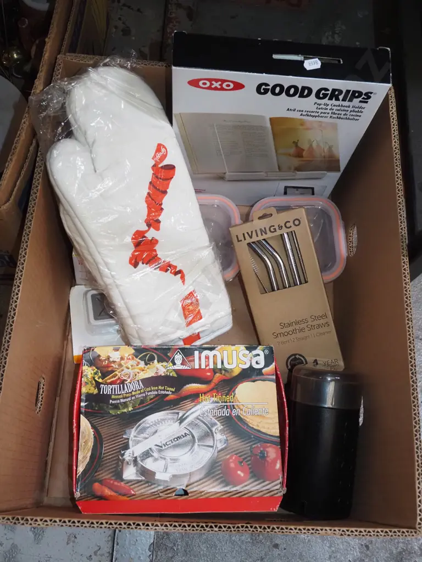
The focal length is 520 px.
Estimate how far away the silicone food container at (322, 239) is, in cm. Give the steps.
Endpoints: (257, 201), (342, 272)
True size ≈ 16.7 cm
Size in pixels = √((342 - 257)² + (272 - 201)²) = 111 px
Depth = focal length · true size / size in pixels = 520 · 16.7 / 111 = 78.2 cm
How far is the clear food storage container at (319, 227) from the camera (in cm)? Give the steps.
Endpoints: (257, 201), (342, 271)
True size ≈ 16.6 cm
Size in pixels = √((342 - 257)² + (271 - 201)²) = 110 px
Depth = focal length · true size / size in pixels = 520 · 16.6 / 110 = 78.5 cm
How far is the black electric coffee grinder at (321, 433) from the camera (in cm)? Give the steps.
Endpoints: (326, 369), (318, 519)
True size ≈ 19.0 cm
Size in pixels = √((326 - 318)² + (519 - 369)²) = 150 px
Depth = focal length · true size / size in pixels = 520 · 19.0 / 150 = 65.9 cm
